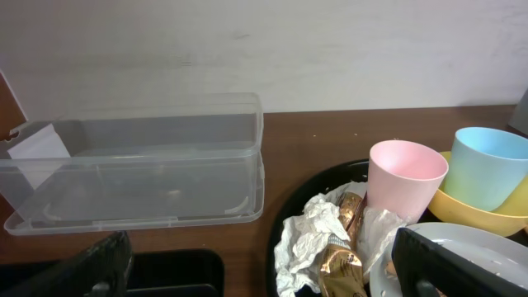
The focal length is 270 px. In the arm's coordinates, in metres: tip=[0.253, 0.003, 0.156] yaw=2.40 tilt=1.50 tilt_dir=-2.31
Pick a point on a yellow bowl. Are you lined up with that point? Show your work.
Yellow bowl: at (478, 218)
Spot straight below the gripper: below the picture
Offset right in the picture ≈ 0.225 m
Offset up in the picture ≈ 0.144 m
Picture right, in the arm's axes = (cos(yaw), sin(yaw)) = (cos(2.40), sin(2.40)) = (-0.737, 0.675)
Picture up, in the arm's axes = (-sin(yaw), cos(yaw)) = (-0.675, -0.737)
Move = offset right * picture right + offset up * picture up = 0.225 * (-0.737, 0.675) + 0.144 * (-0.675, -0.737) = (-0.263, 0.046) m
New position = tip + move = (0.253, 0.003) + (-0.263, 0.046) = (-0.010, 0.049) m
Distance to move = sqrt((-0.263)^2 + 0.046^2) = 0.267 m
Lined up (within 0.02 m)? 0.267 >= 0.02, so no
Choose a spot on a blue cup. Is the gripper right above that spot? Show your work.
Blue cup: at (491, 166)
Spot straight below the gripper: below the picture
Offset right in the picture ≈ 0.243 m
Offset up in the picture ≈ 0.175 m
Picture right, in the arm's axes = (cos(yaw), sin(yaw)) = (cos(2.40), sin(2.40)) = (-0.737, 0.675)
Picture up, in the arm's axes = (-sin(yaw), cos(yaw)) = (-0.675, -0.737)
Move = offset right * picture right + offset up * picture up = 0.243 * (-0.737, 0.675) + 0.175 * (-0.675, -0.737) = (-0.297, 0.035) m
New position = tip + move = (0.253, 0.003) + (-0.297, 0.035) = (-0.044, 0.038) m
Distance to move = sqrt((-0.297)^2 + 0.035^2) = 0.299 m
Lined up (within 0.02 m)? 0.299 >= 0.02, so no
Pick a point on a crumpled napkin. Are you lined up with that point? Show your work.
Crumpled napkin: at (309, 240)
Spot straight below the gripper: below the picture
Offset right in the picture ≈ 0.041 m
Offset up in the picture ≈ 0.121 m
Picture right, in the arm's axes = (cos(yaw), sin(yaw)) = (cos(2.40), sin(2.40)) = (-0.737, 0.675)
Picture up, in the arm's axes = (-sin(yaw), cos(yaw)) = (-0.675, -0.737)
Move = offset right * picture right + offset up * picture up = 0.041 * (-0.737, 0.675) + 0.121 * (-0.675, -0.737) = (-0.112, -0.062) m
New position = tip + move = (0.253, 0.003) + (-0.112, -0.062) = (0.141, -0.059) m
Distance to move = sqrt((-0.112)^2 + (-0.062)^2) = 0.128 m
Lined up (within 0.02 m)? 0.128 >= 0.02, so no
